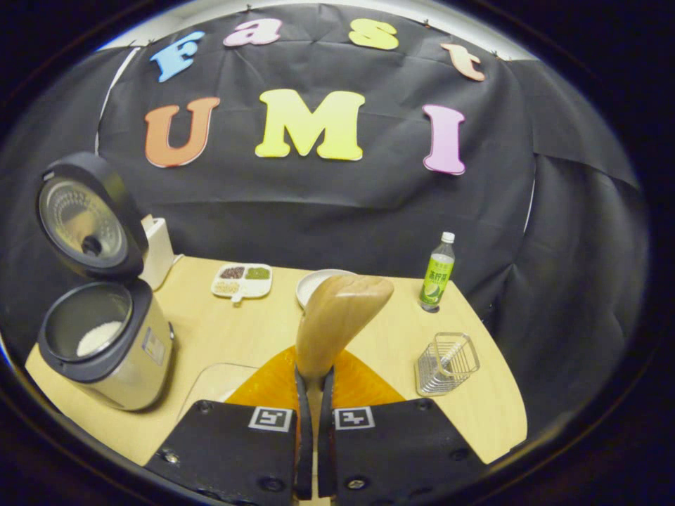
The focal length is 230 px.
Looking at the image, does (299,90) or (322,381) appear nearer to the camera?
(322,381)

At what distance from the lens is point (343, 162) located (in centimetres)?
68.8

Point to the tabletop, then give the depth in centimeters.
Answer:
(225, 337), 38.0 centimeters

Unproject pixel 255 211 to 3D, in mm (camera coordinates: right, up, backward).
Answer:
(-279, 163, -728)

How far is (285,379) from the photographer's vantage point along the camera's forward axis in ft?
0.306

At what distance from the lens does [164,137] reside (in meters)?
0.521

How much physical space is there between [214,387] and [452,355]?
416mm

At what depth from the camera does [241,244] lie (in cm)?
77.2

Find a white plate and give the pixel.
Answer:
[313,282]

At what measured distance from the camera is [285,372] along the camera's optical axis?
101 millimetres

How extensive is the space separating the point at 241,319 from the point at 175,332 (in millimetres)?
156

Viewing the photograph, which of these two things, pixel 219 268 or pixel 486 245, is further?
pixel 486 245

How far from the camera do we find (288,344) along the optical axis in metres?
0.397

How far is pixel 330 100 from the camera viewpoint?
59.3cm

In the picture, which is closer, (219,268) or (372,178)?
(219,268)

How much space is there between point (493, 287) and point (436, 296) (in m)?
0.611

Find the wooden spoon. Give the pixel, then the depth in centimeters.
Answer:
(337,320), 8.7 centimeters

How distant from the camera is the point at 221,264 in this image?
0.631 m

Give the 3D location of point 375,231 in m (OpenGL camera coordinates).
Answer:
(0.136, 0.086, -0.785)

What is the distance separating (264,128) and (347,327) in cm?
76.8
